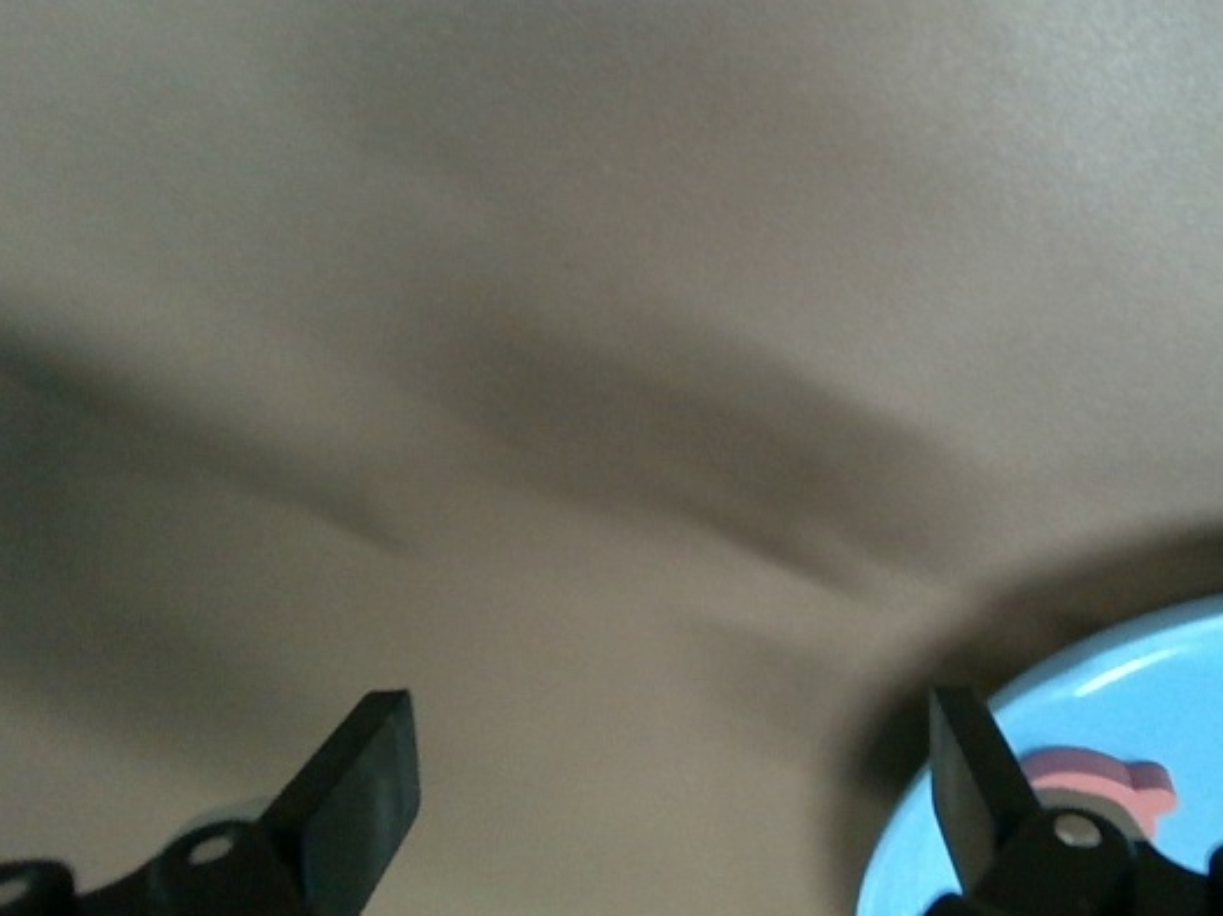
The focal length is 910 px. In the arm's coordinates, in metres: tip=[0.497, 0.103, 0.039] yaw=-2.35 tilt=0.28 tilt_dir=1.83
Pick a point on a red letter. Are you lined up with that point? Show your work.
Red letter: at (1098, 781)
Spot straight below the gripper: (711, 574)
Gap right in the image ~ 0.087 m
Gap up in the image ~ -0.042 m
Image right, in the arm's axes = (cos(yaw), sin(yaw)) = (cos(-2.35), sin(-2.35)) = (-0.703, -0.711)
Image up, in the arm's axes = (-sin(yaw), cos(yaw)) = (0.711, -0.703)
Move = gap right * image right + gap up * image up = 0.087 * (-0.703, -0.711) + (-0.042) * (0.711, -0.703) = (-0.091, -0.032) m
New position = tip + move = (0.497, 0.103) + (-0.091, -0.032) = (0.406, 0.071) m
Distance to move = sqrt((-0.091)**2 + (-0.032)**2) = 0.096 m
Lined up (within 0.02 m)? 0.096 >= 0.02, so no
